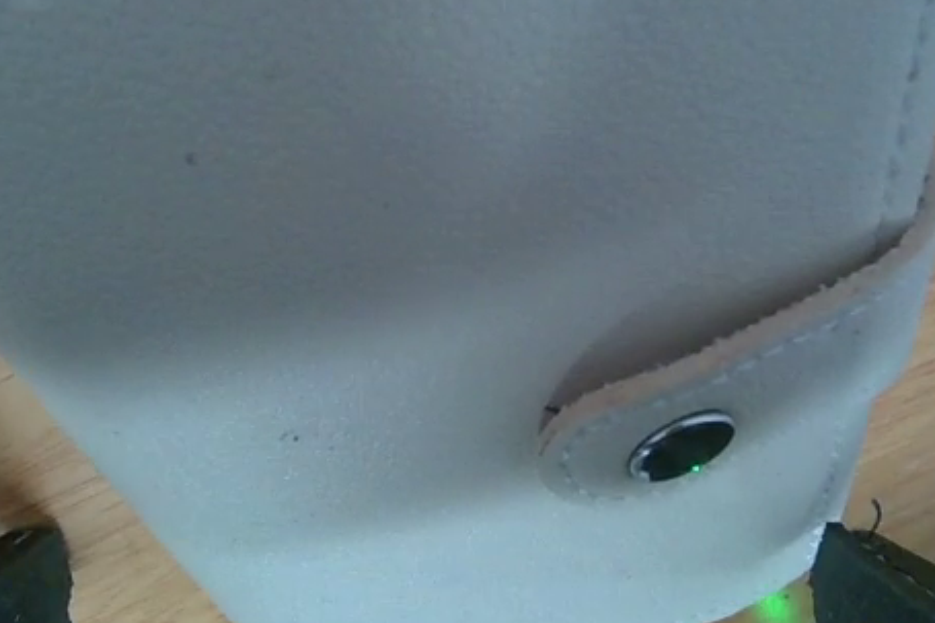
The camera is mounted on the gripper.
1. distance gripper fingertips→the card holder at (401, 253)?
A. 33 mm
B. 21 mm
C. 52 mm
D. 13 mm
C.
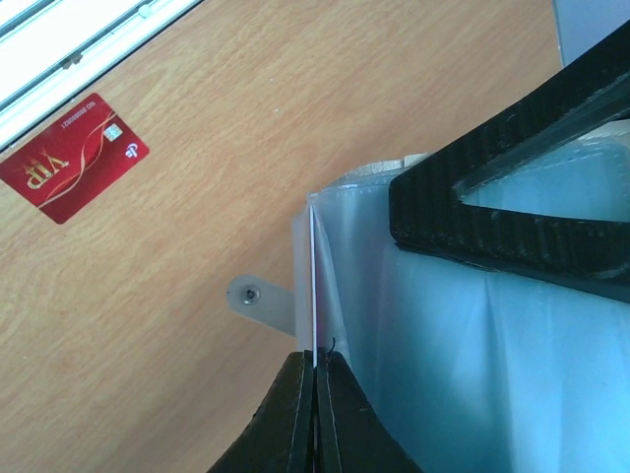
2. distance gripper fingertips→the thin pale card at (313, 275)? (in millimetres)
24 mm
